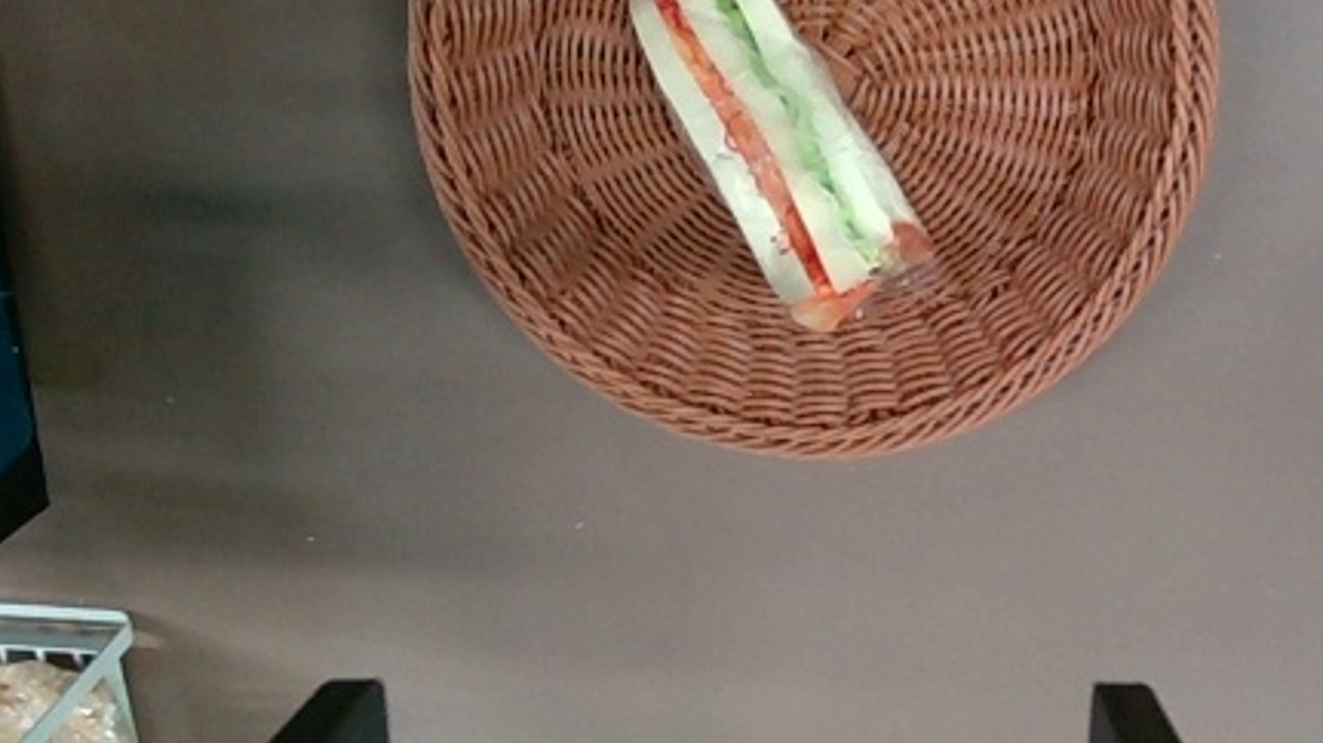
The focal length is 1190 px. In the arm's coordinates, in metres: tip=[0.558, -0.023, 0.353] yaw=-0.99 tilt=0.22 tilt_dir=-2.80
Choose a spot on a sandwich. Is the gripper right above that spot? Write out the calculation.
Sandwich: pixel (775, 136)
Where the gripper would land: (834, 205)
Offset right in the picture ≈ -0.020 m
Offset up in the picture ≈ 0.018 m
Picture right, in the arm's axes = (cos(yaw), sin(yaw)) = (cos(-0.99), sin(-0.99)) = (0.549, -0.836)
Picture up, in the arm's axes = (-sin(yaw), cos(yaw)) = (0.836, 0.549)
Move = offset right · picture right + offset up · picture up = -0.020 · (0.549, -0.836) + 0.018 · (0.836, 0.549) = (0.004, 0.027) m
Goal = tip + move = (0.558, -0.023) + (0.004, 0.027) = (0.562, 0.004) m
Length of the move = √(0.004² + 0.027²) = 0.027 m
Lined up (within 0.02 m)? 0.027 ≥ 0.02, so no
